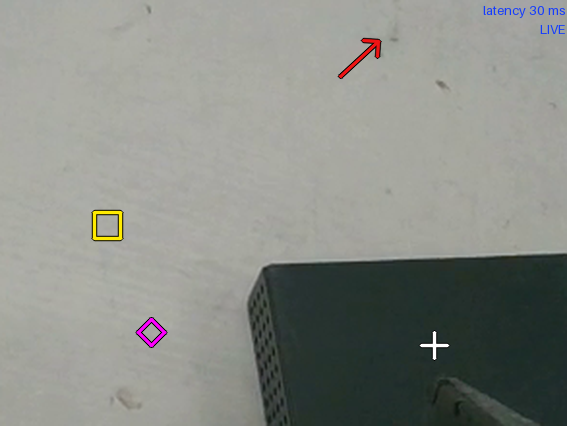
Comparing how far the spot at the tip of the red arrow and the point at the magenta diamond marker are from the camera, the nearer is the point at the magenta diamond marker.
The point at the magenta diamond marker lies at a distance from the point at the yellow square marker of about 4 cm.
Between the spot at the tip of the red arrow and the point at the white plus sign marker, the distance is 14 cm.
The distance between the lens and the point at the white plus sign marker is 24 cm.
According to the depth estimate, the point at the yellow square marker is 27 cm from the camera.
